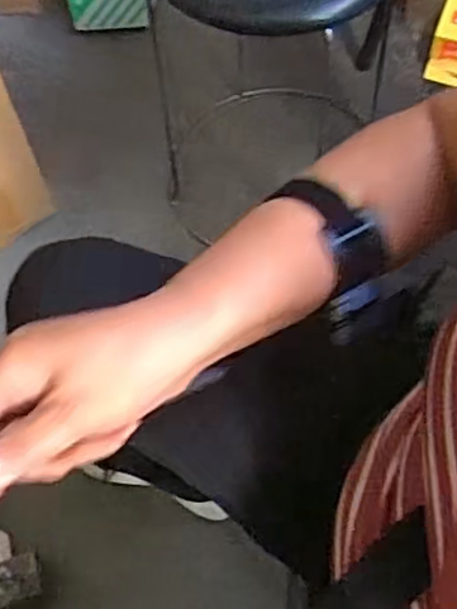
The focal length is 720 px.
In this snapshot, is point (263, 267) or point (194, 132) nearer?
point (263, 267)

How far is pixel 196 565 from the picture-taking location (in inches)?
32.98

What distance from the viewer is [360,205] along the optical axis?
1.212ft

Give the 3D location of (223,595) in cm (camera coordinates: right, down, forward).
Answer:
(-0.5, 31.9, 83.0)

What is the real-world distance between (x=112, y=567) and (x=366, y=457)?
464mm

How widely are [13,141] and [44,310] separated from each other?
47.1cm

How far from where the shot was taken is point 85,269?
572 mm

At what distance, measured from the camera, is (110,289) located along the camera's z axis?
58.0cm

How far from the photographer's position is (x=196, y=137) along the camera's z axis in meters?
1.118

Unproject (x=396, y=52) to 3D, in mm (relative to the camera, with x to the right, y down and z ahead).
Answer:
(282, -422, 1161)

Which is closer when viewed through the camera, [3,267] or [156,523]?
[156,523]

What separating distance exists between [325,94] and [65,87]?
467mm

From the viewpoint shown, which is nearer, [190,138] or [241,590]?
[241,590]

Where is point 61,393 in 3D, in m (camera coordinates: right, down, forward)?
(-0.070, 0.036, 0.304)

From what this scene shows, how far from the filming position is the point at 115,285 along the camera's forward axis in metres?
0.581

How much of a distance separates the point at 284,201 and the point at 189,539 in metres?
0.578

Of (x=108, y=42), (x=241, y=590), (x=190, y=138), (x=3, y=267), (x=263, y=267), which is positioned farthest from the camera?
(x=108, y=42)

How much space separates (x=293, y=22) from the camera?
0.690 metres

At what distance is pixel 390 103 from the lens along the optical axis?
1212 millimetres

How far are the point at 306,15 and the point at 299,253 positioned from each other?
16.80 inches

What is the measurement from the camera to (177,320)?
32.2 cm

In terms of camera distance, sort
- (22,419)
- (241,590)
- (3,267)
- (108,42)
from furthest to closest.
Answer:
(108,42)
(3,267)
(241,590)
(22,419)
